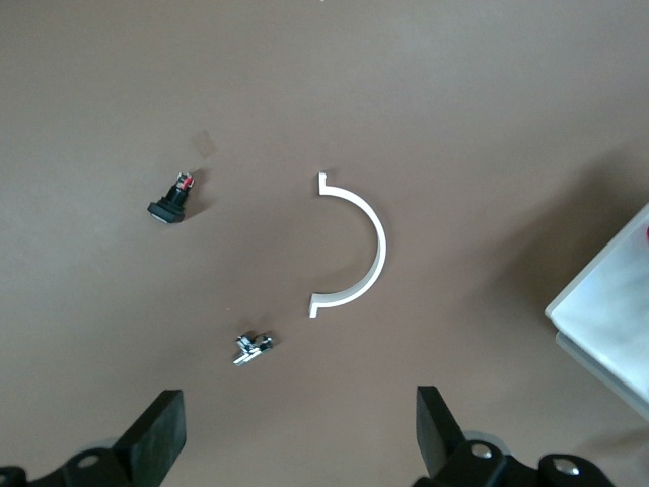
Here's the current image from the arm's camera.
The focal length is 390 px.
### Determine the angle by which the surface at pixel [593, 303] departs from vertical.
Around 71°

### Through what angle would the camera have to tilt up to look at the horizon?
Around 74°

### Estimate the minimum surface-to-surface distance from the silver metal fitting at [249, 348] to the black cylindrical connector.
Around 17.7 cm

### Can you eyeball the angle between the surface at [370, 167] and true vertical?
Around 90°

